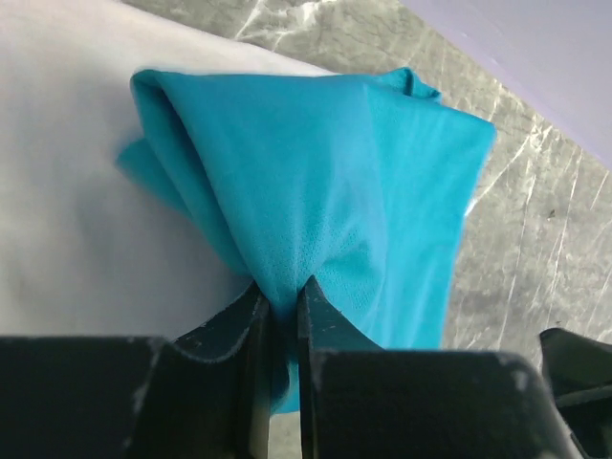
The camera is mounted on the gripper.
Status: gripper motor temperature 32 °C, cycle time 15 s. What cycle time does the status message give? 15 s
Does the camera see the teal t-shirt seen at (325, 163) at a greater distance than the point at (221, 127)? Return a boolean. true
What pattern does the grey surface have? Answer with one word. Marbled
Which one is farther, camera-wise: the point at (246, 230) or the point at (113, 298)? the point at (113, 298)
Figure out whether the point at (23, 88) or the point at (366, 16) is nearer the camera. the point at (23, 88)
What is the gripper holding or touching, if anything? A piece of blue-green fabric
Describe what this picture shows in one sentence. A dark gripper is pinching a bunched-up turquoise cloth above a grey, marble-like surface, with a pale area to the left and a light purple object at the top right.
